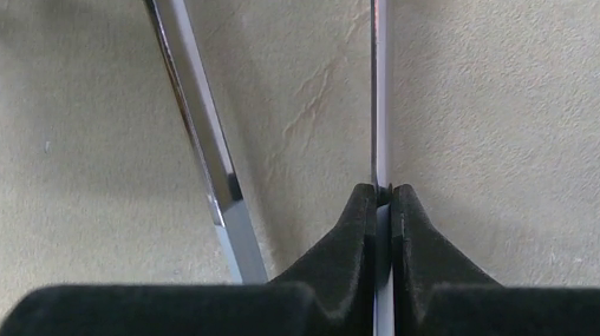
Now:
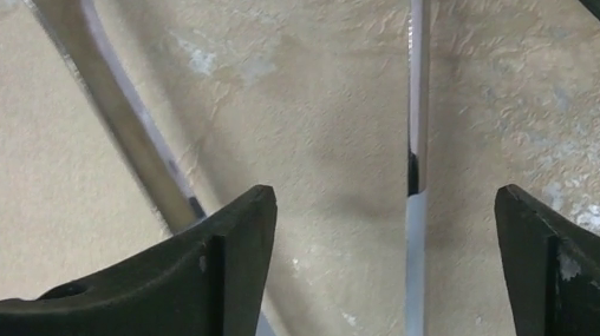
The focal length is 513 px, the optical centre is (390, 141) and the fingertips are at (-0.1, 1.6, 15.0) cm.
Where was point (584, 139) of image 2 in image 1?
out of view
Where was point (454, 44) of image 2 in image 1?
out of view
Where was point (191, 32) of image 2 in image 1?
out of view
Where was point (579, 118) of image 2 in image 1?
out of view
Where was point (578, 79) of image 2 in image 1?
out of view
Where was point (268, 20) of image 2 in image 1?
out of view
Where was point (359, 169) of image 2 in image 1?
[520, 102]
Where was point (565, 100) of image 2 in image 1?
out of view
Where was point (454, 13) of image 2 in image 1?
out of view
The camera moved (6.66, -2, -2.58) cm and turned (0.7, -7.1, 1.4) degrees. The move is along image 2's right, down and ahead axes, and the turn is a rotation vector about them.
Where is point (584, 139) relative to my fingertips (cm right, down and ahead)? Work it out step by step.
Match in image 1: out of view, so can't triangulate
Estimated depth ≈ 15.8 cm
Right of the camera = (x − centre x) × depth / focal length = (584 − 390) × 15.8 / 513 = 6.0 cm
Down from the camera = (y − centre y) × depth / focal length = (139 − 141) × 15.8 / 513 = -0.1 cm
Offset = (right, down, depth) − fingertips = (6.0, -0.1, 15.8) − (-0.1, 1.6, 15.0) = (6.1, -1.7, 0.8) cm
Would the fingertips close on that exact spot? no
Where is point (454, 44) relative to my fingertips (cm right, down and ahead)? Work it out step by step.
Match in image 1: out of view, so can't triangulate
Estimated depth ≈ 15.8 cm
Right of the camera = (x − centre x) × depth / focal length = (454 − 390) × 15.8 / 513 = 2.0 cm
Down from the camera = (y − centre y) × depth / focal length = (44 − 141) × 15.8 / 513 = -3.0 cm
Offset = (right, down, depth) − fingertips = (2.0, -3.0, 15.8) − (-0.1, 1.6, 15.0) = (2.1, -4.6, 0.8) cm
Would the fingertips close on that exact spot? no
